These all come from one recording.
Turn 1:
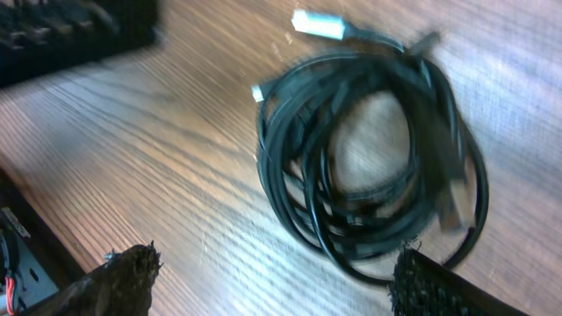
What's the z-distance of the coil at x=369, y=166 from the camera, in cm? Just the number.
16.6
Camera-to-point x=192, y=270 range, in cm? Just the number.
22.5
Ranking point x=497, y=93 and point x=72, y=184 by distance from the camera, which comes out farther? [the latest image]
point x=72, y=184
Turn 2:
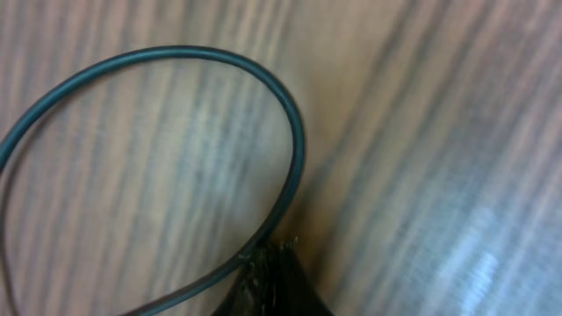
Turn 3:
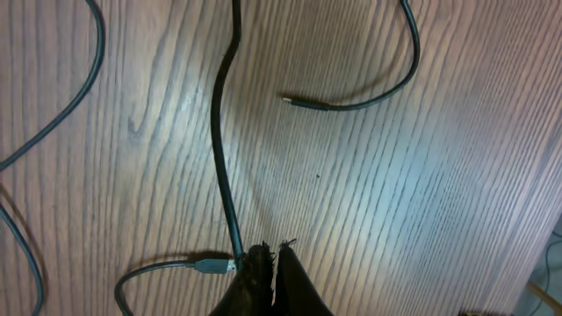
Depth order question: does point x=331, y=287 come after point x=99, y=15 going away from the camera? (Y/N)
Y
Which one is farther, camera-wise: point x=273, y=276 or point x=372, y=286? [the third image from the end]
point x=273, y=276
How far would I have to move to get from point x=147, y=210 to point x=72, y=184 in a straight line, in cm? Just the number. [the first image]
10.2
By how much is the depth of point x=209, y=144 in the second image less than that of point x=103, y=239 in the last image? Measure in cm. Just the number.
14.2
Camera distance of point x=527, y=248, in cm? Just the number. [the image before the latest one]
8.5
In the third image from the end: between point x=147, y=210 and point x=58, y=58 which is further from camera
point x=147, y=210
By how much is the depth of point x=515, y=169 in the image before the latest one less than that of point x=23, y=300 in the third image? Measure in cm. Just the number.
15.9
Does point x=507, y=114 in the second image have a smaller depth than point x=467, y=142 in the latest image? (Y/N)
Y
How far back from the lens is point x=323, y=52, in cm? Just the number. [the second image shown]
8.7
